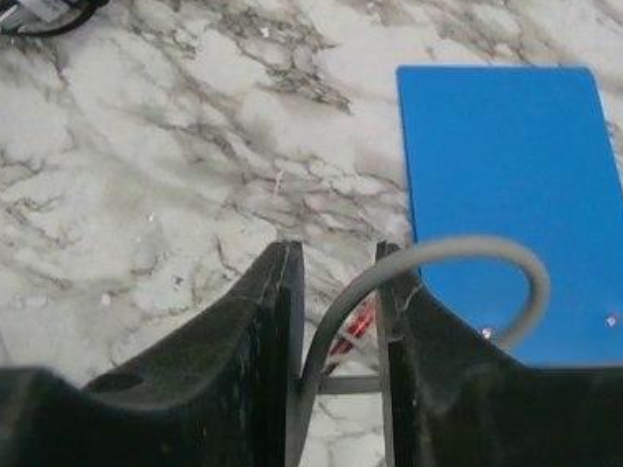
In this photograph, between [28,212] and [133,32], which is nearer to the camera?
[28,212]

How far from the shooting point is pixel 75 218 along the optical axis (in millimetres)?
445

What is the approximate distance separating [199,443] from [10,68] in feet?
1.532

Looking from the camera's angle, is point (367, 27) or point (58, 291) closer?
point (58, 291)

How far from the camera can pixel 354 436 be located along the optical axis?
422mm

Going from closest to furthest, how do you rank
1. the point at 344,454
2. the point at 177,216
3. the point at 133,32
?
the point at 344,454, the point at 177,216, the point at 133,32

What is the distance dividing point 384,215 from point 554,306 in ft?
0.430

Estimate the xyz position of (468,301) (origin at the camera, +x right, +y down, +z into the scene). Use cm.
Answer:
(10.4, 4.5, 42.8)

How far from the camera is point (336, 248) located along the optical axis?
449 mm

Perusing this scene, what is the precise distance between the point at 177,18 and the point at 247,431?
17.46 inches

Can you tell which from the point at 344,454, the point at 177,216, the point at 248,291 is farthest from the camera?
the point at 177,216

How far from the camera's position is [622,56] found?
500 millimetres

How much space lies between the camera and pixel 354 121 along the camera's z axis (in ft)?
1.550

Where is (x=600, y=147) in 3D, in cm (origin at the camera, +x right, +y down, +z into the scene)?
(22.0, -6.5, 47.3)

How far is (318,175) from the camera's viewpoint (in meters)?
0.461

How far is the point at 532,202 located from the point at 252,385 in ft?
1.308

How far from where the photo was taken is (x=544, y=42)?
1.637 ft

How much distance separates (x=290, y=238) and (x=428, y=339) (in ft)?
1.190

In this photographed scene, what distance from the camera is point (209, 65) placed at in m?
0.476

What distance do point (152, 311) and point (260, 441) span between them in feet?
1.128

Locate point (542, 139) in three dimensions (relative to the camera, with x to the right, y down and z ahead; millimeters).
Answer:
(175, -71, 472)

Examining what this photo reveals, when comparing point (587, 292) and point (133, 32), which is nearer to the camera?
point (587, 292)

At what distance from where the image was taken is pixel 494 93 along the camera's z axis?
0.481m
